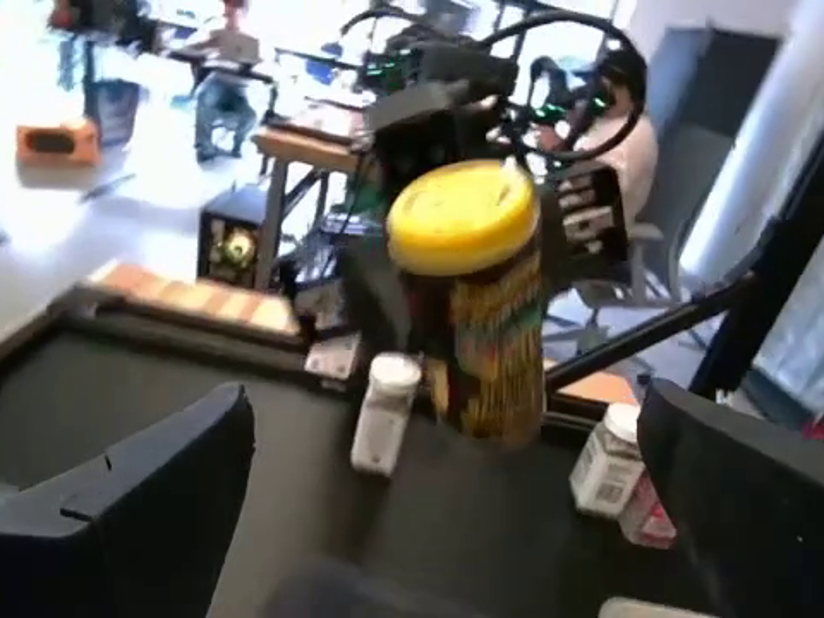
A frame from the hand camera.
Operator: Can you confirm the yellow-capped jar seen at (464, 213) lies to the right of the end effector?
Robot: Yes.
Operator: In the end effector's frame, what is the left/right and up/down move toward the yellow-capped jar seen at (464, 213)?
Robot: Right: 1.2 centimetres / up: 2.5 centimetres.
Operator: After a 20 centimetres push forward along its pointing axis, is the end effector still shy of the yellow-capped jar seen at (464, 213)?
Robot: No.
